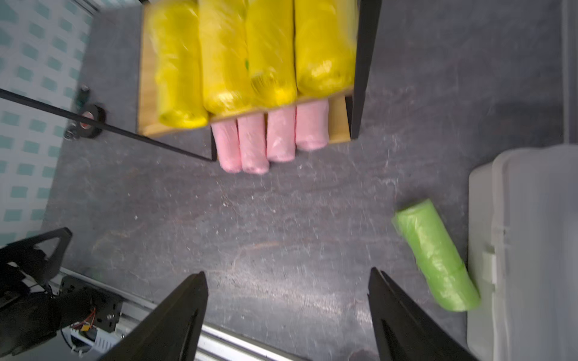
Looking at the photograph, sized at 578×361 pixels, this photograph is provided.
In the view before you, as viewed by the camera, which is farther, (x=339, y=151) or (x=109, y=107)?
(x=109, y=107)

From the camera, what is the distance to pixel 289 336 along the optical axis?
355 mm

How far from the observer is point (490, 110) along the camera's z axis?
1.056 feet

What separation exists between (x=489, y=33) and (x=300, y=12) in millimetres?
372

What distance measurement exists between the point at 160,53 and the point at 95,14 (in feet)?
2.380

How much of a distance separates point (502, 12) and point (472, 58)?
0.085m

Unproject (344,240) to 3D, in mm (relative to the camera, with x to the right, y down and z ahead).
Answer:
(104, 108, 353)

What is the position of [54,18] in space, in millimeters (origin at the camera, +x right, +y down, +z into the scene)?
(-680, -431, 595)

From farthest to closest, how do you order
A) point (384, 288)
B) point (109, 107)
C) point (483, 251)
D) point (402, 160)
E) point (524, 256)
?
1. point (109, 107)
2. point (402, 160)
3. point (483, 251)
4. point (524, 256)
5. point (384, 288)

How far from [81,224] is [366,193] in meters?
0.705

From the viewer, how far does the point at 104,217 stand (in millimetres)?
511

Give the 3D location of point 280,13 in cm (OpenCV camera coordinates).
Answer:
(-0.4, -14.2, 19.1)

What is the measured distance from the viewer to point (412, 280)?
0.319 meters

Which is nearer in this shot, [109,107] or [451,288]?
[451,288]

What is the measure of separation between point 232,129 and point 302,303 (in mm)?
319

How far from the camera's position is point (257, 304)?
0.377 metres

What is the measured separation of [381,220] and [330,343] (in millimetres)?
208

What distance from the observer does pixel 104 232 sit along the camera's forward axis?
0.504 meters

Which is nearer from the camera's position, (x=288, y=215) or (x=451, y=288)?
(x=451, y=288)

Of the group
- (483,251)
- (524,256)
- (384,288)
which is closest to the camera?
(384,288)

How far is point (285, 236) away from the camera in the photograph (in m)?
0.381

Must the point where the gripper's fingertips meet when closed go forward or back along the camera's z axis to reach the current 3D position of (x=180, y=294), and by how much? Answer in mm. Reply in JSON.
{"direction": "back", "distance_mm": 18}

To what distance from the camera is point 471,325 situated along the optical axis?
277 mm

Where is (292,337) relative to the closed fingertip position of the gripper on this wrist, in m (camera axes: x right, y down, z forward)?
(0.013, 0.215, 0.258)

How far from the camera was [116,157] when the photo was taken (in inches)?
20.79

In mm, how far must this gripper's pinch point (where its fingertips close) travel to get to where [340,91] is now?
181

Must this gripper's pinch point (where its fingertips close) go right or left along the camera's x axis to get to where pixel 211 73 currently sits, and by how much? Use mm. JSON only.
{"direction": "left", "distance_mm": 73}
